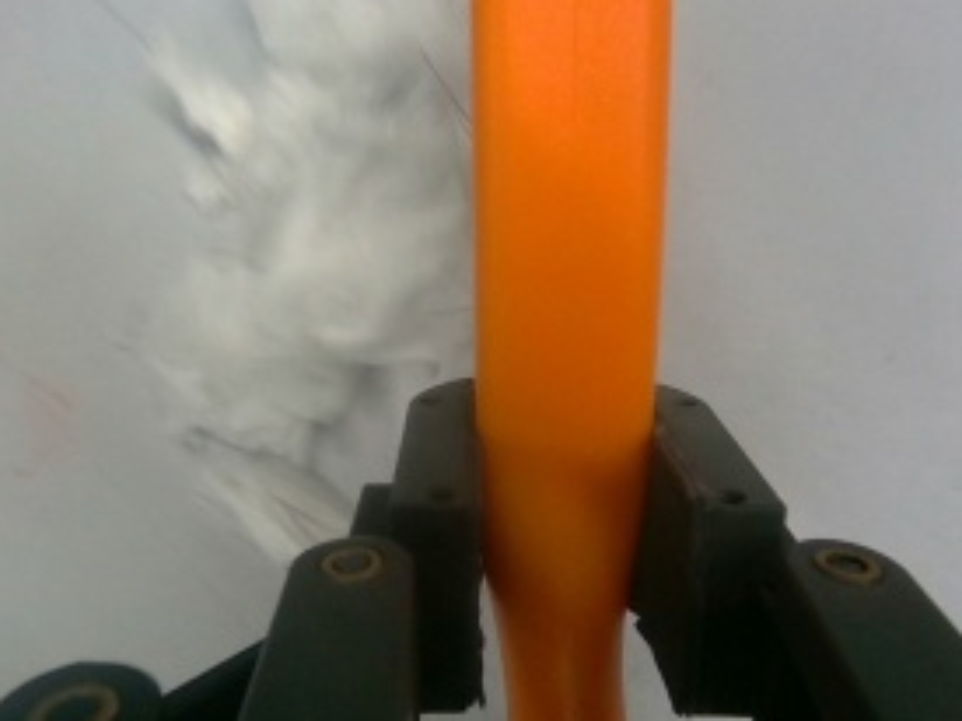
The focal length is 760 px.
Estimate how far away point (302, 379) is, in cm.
19.2
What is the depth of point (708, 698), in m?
0.079
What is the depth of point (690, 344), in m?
0.180
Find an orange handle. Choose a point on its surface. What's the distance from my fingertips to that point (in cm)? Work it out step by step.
Where the fingertips would meet: pixel (545, 445), depth ≈ 11.2 cm
Orange handle: pixel (571, 36), depth ≈ 7.8 cm
Ahead = object depth − fingertip depth = 7.8 − 11.2 = -3.4 cm
Right of the fingertips ≈ 0.0 cm
Down from the fingertips ≈ -4.4 cm
Straight-line distance = √(ahead² + right² + down²) = √((-3.4)² + 0.0² + (-4.4)²) = 5.6 cm
